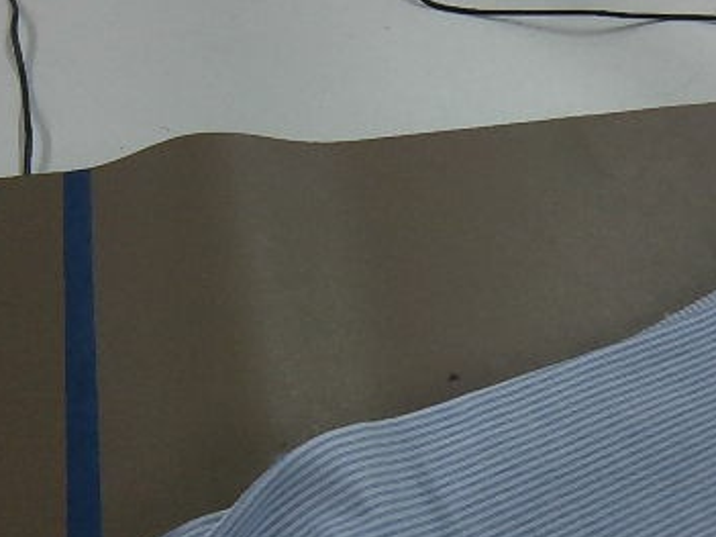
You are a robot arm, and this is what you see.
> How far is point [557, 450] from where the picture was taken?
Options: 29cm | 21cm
29cm
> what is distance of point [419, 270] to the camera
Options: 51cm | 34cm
34cm
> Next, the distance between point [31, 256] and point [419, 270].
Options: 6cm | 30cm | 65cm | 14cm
14cm
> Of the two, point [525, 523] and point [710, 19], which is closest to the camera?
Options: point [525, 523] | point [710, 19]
point [525, 523]
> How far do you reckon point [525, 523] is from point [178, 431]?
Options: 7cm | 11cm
11cm
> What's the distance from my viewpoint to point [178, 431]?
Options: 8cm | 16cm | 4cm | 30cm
30cm
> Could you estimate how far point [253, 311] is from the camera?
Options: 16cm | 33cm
33cm
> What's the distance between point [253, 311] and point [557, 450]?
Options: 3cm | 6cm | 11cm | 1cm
11cm
